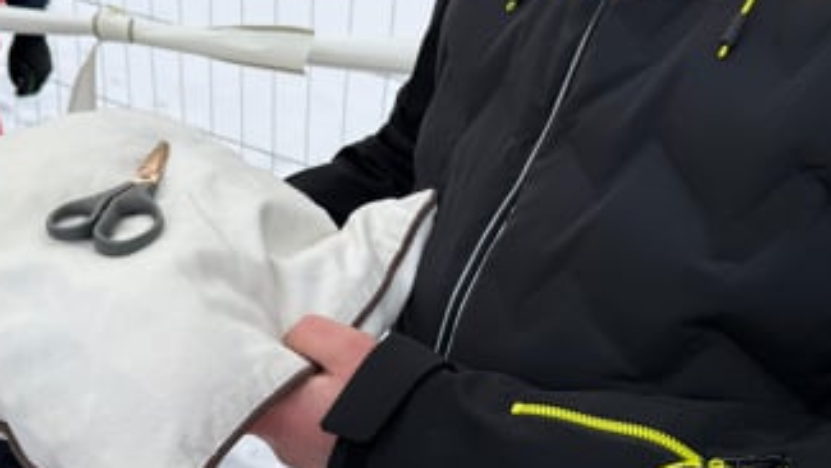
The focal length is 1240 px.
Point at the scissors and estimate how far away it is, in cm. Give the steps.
Location: (116, 210)
Edges: (60, 239), (167, 162)
Size in pixels = √((167 − 60)² + (239 − 162)²) = 132 px
Actual size ≈ 10.4 cm
Distance from the camera = focal length × actual size / size in pixels = 1240 × 10.4 / 132 = 97.7 cm
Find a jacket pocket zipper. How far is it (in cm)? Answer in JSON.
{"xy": [666, 443], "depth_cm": 77.7}
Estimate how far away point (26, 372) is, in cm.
91.3
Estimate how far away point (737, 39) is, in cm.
79.3
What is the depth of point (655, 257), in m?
0.809
